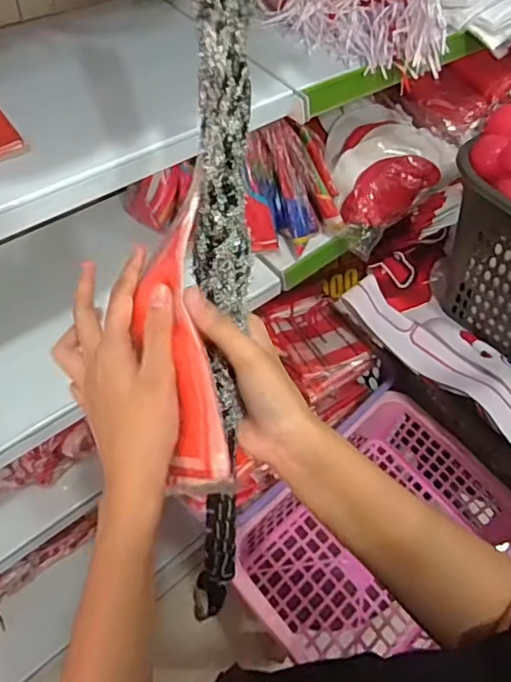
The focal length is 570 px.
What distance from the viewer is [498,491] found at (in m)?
0.942

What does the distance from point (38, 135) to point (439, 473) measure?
0.833 m

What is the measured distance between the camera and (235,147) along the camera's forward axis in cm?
36.9

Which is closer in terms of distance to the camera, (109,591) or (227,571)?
(109,591)

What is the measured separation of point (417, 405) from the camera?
3.309ft

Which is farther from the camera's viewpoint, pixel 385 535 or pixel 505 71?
pixel 505 71

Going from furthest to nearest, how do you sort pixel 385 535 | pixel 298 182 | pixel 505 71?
pixel 505 71 → pixel 298 182 → pixel 385 535

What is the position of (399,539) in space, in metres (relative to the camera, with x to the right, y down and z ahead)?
(0.098, 0.129, 0.411)

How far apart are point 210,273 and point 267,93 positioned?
0.425 m

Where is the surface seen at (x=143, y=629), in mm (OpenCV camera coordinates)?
(-65, 166, 380)

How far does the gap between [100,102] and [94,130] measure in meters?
0.061

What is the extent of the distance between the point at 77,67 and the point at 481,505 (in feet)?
2.958

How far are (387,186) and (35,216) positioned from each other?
62.5 cm

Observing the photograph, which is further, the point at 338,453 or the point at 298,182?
the point at 298,182

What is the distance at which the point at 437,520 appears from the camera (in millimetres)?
419

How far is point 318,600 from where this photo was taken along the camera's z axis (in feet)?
3.176

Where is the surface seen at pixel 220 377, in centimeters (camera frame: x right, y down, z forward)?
(-2.2, 2.1, 38.8)

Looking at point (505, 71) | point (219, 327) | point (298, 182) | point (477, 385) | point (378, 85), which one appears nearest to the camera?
point (219, 327)

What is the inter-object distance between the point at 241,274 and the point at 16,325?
63.9cm

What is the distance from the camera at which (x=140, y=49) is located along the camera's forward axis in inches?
27.59

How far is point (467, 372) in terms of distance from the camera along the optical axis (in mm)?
857

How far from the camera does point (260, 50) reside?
2.404 ft

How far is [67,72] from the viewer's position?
676 millimetres
